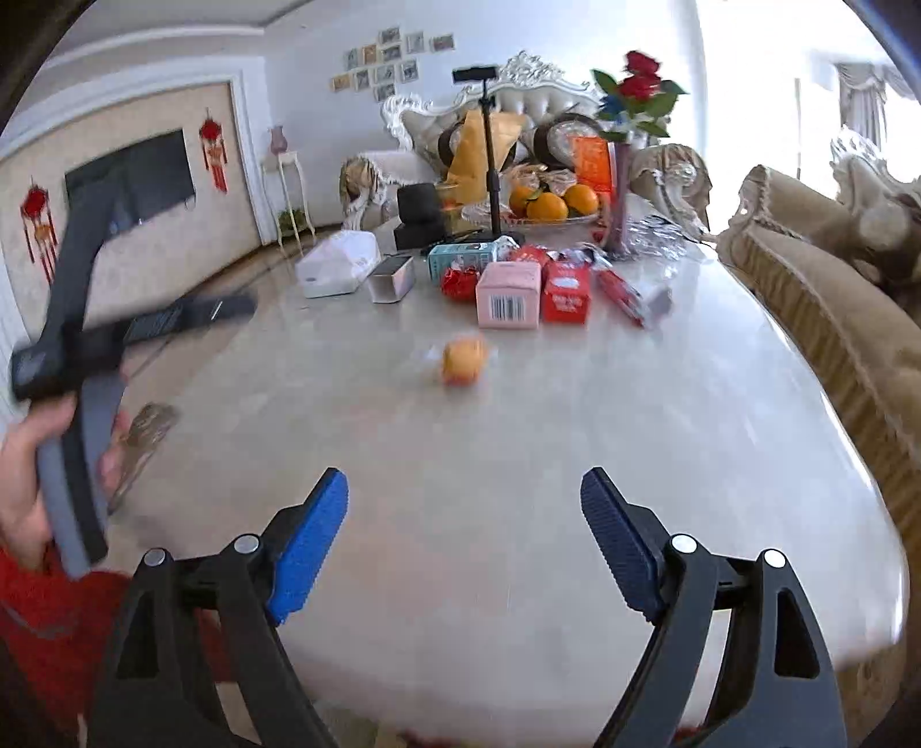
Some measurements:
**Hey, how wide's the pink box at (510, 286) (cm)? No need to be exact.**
6

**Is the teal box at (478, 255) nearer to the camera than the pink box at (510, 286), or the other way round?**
pink box

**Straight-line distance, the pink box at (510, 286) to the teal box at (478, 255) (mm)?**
122

